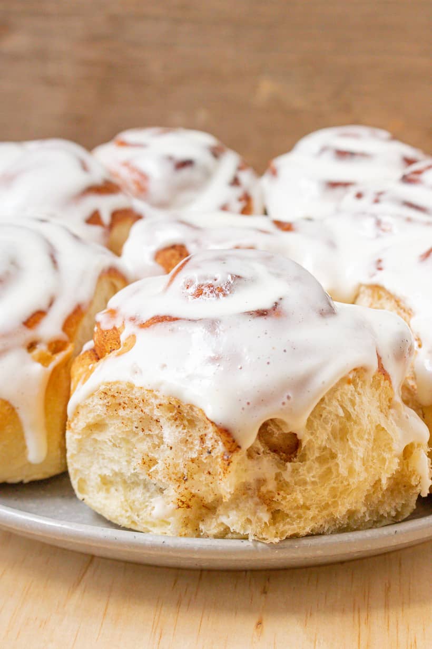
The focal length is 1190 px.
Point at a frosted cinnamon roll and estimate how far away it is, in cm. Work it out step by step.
Pixel: (243, 406)
Edges: (74, 390), (424, 426)
Apparent size = sqrt((424 - 74)^2 + (426 - 390)^2) = 352 px
Physical size ≈ 9.0 cm
Distance = focal length * physical size / apparent size = 1190 * 9.0 / 352 = 30.4 cm
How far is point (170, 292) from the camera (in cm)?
32.2
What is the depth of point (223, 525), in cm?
30.5
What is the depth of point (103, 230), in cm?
41.5
